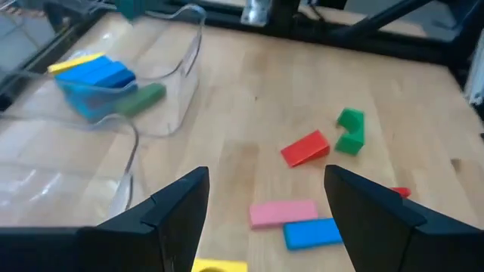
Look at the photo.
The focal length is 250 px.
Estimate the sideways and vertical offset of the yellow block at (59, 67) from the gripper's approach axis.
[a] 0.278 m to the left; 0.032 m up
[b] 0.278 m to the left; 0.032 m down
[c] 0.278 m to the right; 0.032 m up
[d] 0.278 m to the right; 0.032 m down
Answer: [a]
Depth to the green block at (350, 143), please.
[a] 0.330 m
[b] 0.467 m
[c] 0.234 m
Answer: [a]
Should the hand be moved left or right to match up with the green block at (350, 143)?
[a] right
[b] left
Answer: [a]
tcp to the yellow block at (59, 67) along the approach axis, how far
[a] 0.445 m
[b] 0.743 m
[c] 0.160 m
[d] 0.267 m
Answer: [d]
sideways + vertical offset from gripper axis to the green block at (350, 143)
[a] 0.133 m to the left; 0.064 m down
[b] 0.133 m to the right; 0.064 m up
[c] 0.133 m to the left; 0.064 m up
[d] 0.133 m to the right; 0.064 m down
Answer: [d]
